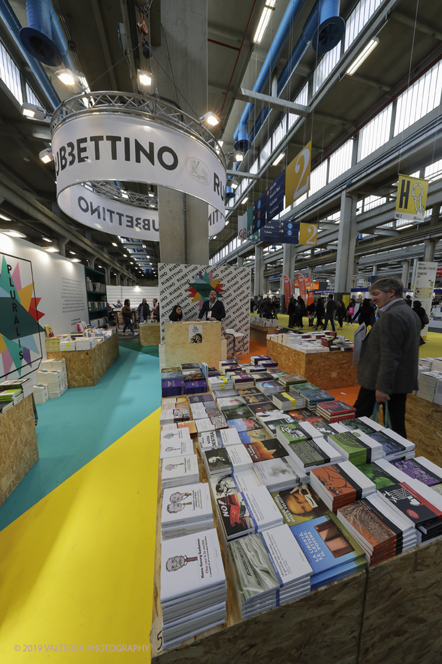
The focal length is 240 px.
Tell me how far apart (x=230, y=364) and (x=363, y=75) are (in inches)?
389

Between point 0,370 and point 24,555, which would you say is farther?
point 0,370

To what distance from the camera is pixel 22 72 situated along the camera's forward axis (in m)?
5.09

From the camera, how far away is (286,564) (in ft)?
2.65

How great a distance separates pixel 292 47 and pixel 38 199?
9552mm

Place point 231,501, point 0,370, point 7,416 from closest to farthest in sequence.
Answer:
point 231,501 < point 7,416 < point 0,370

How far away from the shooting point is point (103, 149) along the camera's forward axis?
2332mm

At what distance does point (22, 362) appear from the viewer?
278 cm

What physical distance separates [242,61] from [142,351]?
767cm

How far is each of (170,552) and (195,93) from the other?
683cm

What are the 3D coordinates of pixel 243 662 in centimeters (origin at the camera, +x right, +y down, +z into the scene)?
(7, 102, 75)

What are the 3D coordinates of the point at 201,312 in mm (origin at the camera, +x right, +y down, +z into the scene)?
(-421, -427, 5340)

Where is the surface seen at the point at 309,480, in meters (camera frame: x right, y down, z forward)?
(0.43, 0.71, 1.17)

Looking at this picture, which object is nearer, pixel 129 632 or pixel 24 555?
pixel 129 632

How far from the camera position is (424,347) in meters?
7.61

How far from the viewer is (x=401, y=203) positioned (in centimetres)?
586

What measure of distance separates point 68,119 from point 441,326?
15947 millimetres

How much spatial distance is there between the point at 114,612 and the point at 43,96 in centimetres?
888

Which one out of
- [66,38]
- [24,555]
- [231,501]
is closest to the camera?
[231,501]

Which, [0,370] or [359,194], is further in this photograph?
[359,194]

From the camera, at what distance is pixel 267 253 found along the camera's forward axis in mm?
21688

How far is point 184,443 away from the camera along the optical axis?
4.73 ft

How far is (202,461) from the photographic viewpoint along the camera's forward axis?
1381 millimetres
